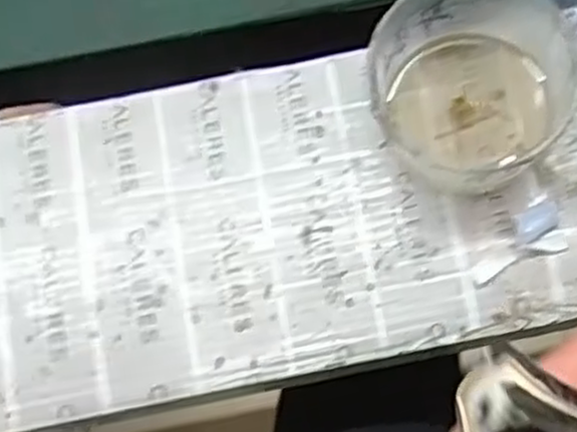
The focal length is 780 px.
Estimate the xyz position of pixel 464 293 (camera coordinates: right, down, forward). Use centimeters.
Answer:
(10.4, 4.6, 45.0)

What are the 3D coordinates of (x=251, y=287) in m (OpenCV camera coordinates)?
(-0.021, 0.043, 0.474)

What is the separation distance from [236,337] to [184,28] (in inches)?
8.99

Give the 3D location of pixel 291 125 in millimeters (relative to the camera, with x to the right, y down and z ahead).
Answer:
(3, -57, 501)

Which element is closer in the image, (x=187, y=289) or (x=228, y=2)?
(x=187, y=289)

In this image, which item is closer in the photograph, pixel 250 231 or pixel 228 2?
pixel 250 231

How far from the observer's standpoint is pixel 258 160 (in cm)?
49.9

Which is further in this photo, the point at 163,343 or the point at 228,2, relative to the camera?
the point at 228,2

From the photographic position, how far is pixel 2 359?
0.488 m

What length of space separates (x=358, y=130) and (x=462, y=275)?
4.44 inches

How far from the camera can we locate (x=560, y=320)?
0.441m

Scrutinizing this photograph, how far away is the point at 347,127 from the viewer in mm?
494

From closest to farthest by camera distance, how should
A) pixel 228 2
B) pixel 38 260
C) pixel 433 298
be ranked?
pixel 433 298 < pixel 38 260 < pixel 228 2

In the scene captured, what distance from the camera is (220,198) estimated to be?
19.48 inches

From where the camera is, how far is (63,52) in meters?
0.571

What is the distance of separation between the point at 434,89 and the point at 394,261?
114mm

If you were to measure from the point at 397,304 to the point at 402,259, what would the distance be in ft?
0.090

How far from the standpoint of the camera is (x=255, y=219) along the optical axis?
0.488 m

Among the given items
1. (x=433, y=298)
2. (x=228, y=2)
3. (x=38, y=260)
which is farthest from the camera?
(x=228, y=2)

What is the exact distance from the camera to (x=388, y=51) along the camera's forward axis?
1.500 ft

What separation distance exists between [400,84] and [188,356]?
8.36 inches

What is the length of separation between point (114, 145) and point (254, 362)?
165 millimetres

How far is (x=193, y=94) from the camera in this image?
0.517m
